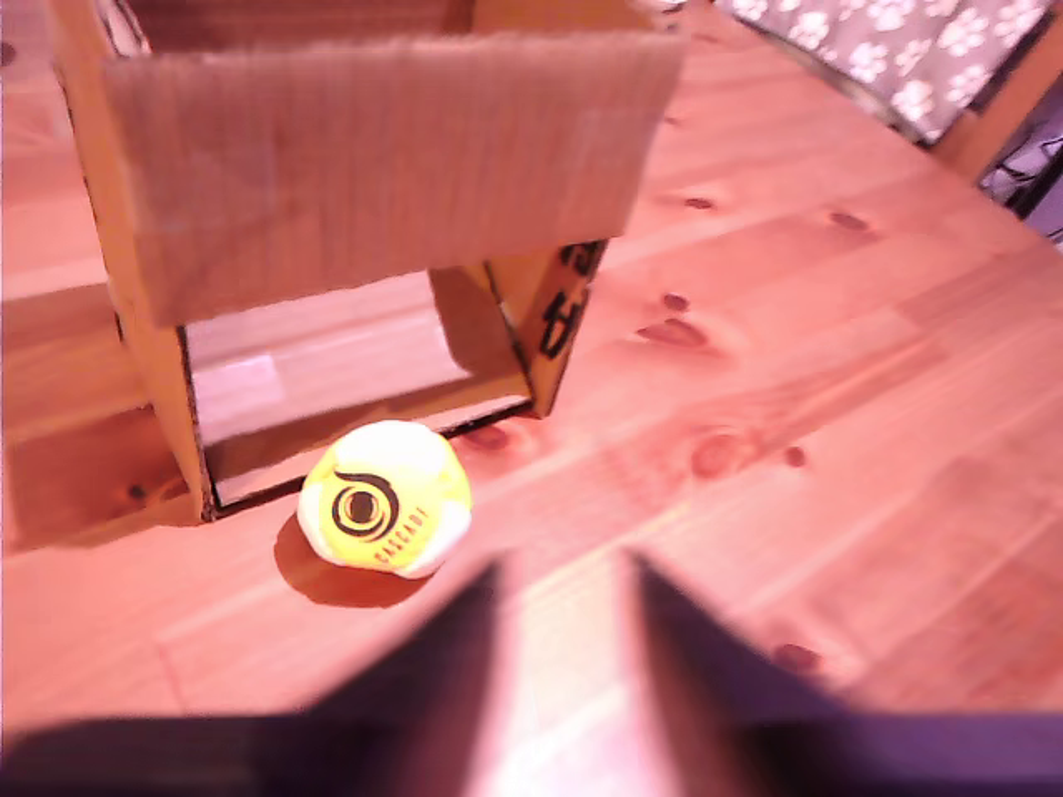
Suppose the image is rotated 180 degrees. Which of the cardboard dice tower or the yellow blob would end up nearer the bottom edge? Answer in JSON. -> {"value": "the cardboard dice tower"}
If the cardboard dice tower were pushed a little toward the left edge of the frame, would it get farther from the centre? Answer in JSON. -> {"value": "yes"}
